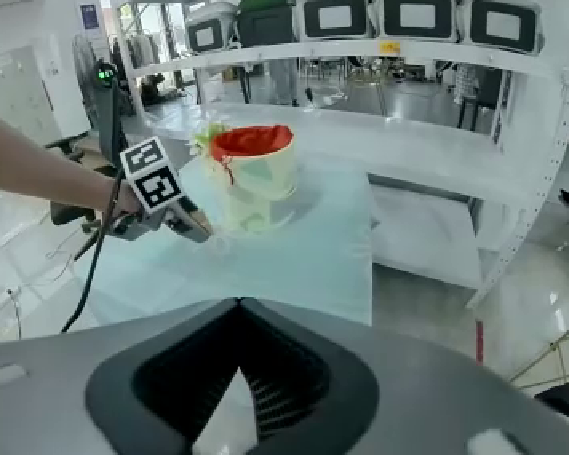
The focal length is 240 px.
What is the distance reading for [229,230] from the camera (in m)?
0.552

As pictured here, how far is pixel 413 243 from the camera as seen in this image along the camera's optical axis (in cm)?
113.1

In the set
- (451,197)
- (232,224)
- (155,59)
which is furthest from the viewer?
(155,59)

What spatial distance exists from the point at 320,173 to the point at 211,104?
1311 mm

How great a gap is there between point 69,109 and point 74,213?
3.115m

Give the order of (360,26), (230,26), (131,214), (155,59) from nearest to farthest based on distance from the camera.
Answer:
1. (131,214)
2. (360,26)
3. (230,26)
4. (155,59)

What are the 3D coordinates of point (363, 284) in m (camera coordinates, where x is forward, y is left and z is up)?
(0.429, -0.140, -0.103)

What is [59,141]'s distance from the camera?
1.049 m

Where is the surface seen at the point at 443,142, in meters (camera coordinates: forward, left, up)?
(0.944, -0.714, 0.342)

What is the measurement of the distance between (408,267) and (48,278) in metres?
2.136

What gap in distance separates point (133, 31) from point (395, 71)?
511.4cm

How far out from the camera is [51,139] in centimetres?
237.5

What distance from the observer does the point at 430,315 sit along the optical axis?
1056 millimetres

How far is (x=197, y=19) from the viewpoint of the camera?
82.4cm

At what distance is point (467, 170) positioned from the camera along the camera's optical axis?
0.770 metres

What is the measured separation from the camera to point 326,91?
122.28 inches

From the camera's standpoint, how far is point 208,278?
44.8 centimetres

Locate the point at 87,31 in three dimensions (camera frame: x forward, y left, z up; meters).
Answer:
(2.243, 3.139, 3.092)

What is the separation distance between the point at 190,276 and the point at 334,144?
0.759 meters

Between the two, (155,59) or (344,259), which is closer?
(344,259)

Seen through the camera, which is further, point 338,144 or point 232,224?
point 338,144

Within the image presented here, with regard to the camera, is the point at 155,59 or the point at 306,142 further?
the point at 155,59

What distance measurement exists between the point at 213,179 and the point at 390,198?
107.2 centimetres
